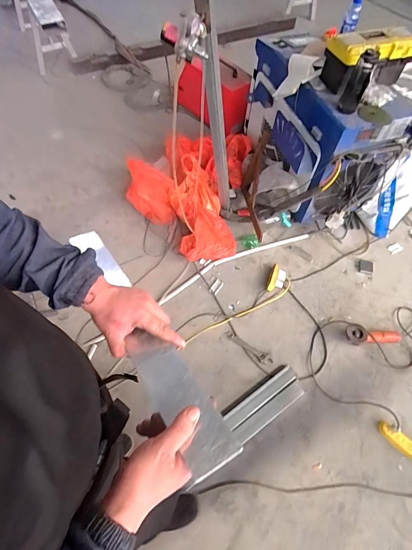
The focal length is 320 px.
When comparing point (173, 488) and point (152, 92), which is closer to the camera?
point (173, 488)

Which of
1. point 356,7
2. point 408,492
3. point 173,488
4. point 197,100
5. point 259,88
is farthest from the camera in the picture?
point 197,100

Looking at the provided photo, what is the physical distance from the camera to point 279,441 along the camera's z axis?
1.330m

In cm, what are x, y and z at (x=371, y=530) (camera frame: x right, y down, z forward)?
(61.4, 94.6, 116.6)

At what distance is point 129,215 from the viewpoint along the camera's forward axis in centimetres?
184.9

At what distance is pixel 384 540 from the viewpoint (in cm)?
115.9

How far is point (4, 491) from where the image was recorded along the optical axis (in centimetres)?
22.6

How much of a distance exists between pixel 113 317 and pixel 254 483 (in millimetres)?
1111

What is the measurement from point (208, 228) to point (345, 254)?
766 millimetres

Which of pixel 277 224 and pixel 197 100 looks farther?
pixel 197 100

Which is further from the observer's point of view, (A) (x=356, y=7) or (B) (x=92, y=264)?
(A) (x=356, y=7)

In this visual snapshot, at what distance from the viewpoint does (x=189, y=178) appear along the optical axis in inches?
69.03

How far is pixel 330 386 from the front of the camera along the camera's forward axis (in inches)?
55.23

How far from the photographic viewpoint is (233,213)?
5.951 ft

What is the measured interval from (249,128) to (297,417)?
64.63 inches

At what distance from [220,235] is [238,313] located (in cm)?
43.4

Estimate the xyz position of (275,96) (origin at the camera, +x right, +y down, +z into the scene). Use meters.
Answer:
(0.335, -0.854, 1.512)

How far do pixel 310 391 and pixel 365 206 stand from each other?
107.1 cm

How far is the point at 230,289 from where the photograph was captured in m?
1.624

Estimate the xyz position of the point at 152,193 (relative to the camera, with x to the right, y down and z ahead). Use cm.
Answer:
(-28.5, -43.7, 169.6)

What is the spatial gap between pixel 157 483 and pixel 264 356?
45.79 inches

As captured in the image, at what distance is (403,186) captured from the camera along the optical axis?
1.641 m

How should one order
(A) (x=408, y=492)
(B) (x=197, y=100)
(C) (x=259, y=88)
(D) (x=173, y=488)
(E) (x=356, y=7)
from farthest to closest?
(B) (x=197, y=100) > (C) (x=259, y=88) > (E) (x=356, y=7) > (A) (x=408, y=492) > (D) (x=173, y=488)
